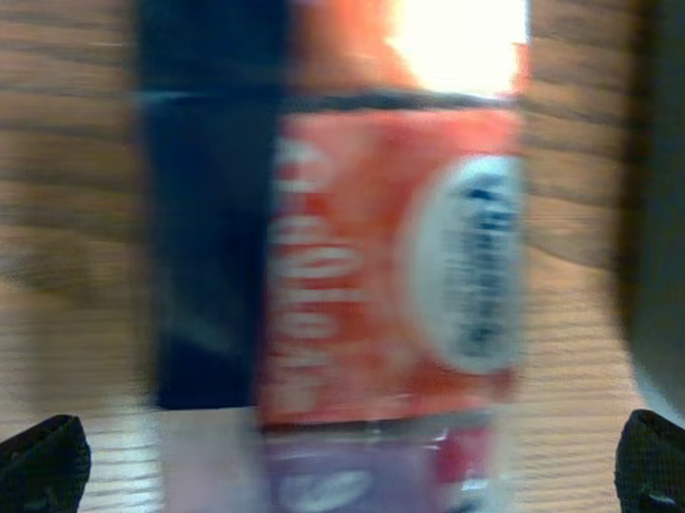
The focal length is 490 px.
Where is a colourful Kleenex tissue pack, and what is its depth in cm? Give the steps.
Position in the image: (331, 125)
Edge pixels: (150, 271), (518, 271)
Apparent size = 518 − 150 = 368 px
Physical size ≈ 5.9 cm
Distance from the camera = focal length × physical size / apparent size = 490 × 5.9 / 368 = 7.9 cm
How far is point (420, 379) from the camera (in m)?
0.08
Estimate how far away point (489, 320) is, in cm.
8.1
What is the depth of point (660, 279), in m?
0.14
